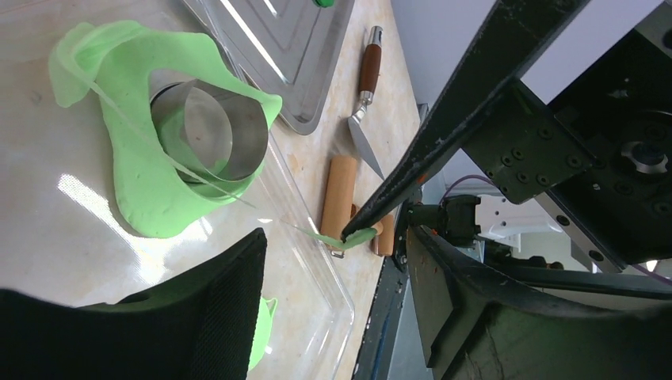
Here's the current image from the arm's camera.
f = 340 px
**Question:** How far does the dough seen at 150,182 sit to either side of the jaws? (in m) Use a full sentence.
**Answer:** Laterally, the dough seen at 150,182 lies away from the gripper tips by 0.107 m left.

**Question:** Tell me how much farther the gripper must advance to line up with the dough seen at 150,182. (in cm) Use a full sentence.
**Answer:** In the pointing direction, the distance still to close between the jaws and the dough seen at 150,182 is 4.5 cm.

